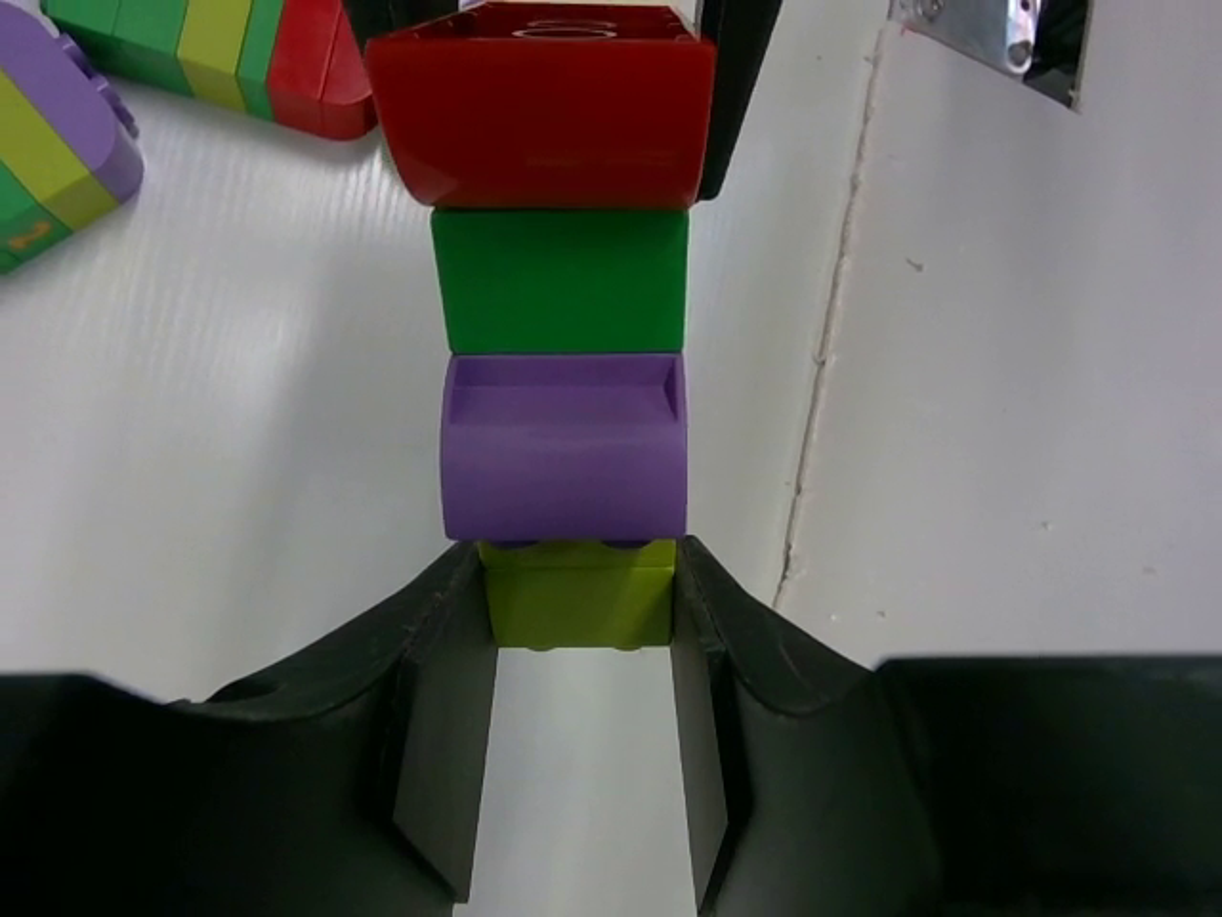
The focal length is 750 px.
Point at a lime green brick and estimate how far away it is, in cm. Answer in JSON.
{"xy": [558, 593], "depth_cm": 12.7}
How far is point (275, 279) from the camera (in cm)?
29.4
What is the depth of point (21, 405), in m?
0.266
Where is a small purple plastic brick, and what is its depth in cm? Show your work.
Pixel: (562, 447)
Edges: (442, 448), (686, 448)
Size in pixels = 686 - 442 = 244 px
Real size ≈ 3.2 cm
Depth = focal length * real size / size in pixels = 750 * 3.2 / 244 = 9.8 cm
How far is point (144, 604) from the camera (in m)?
0.277
